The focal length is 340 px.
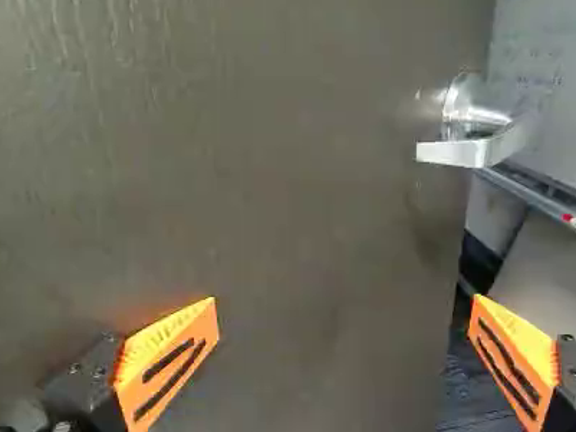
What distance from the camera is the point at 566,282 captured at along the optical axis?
3.243ft

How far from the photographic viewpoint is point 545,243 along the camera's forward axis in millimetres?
1095

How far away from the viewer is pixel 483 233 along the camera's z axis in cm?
171.8

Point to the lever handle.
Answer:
[454,151]

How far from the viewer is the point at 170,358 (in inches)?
6.00

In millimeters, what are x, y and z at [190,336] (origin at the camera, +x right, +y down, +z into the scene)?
(-44, 56, 163)

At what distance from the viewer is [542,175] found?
89.0 cm

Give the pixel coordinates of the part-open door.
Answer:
[277,129]

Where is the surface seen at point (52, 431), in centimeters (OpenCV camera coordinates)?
(-6.9, 6.4, 10.7)

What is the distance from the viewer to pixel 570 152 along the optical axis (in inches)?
31.13

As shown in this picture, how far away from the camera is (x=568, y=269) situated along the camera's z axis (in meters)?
0.984

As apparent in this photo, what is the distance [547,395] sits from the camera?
10.3 cm
